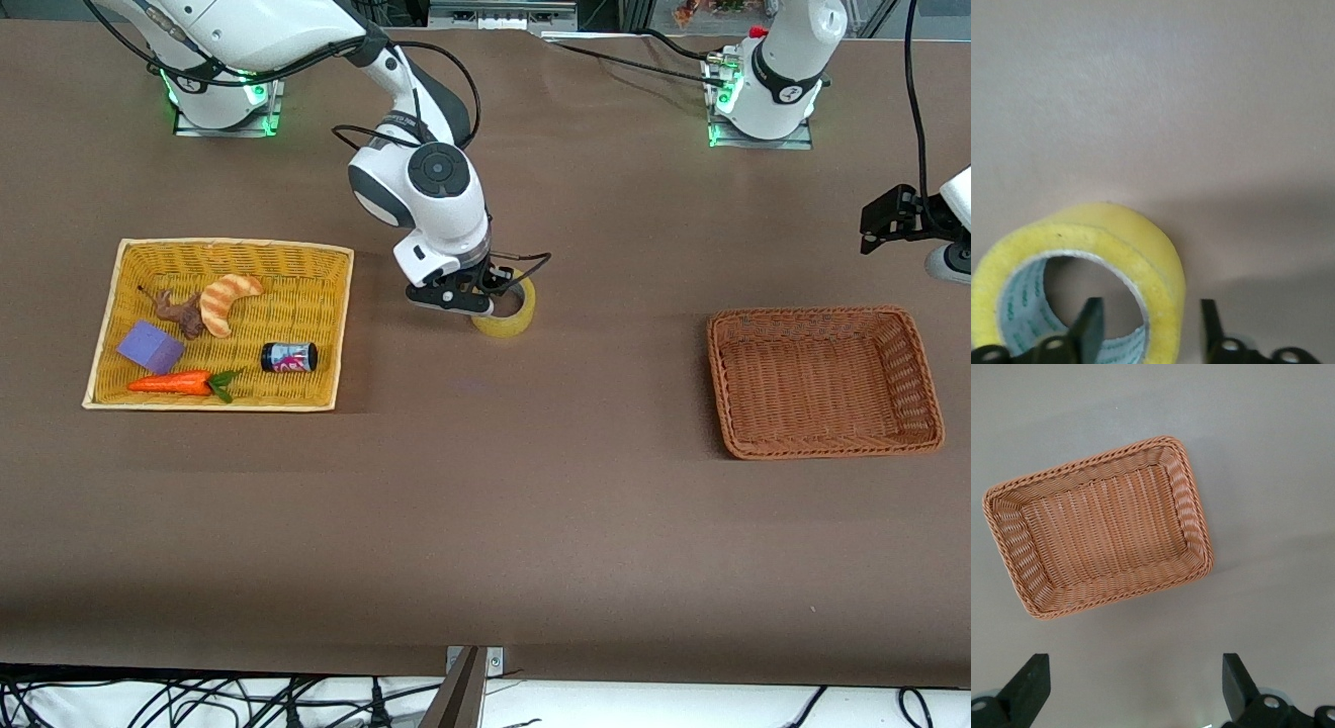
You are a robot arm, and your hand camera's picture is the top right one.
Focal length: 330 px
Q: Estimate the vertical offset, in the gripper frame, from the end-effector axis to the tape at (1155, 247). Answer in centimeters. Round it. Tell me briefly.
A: I'd say 3 centimetres up.
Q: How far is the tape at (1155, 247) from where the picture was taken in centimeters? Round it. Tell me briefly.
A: The depth is 18 centimetres.
